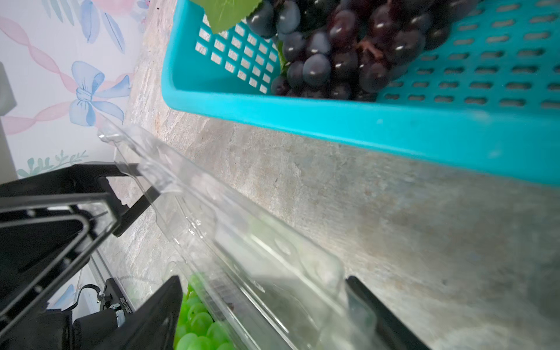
Which direction, right or left, would a camera pan that heads away from the teal basket at 473,133?
Answer:
left
If the camera had to face the teal basket at 473,133 squarely, which way would it rotate, left or right?
Answer:
right
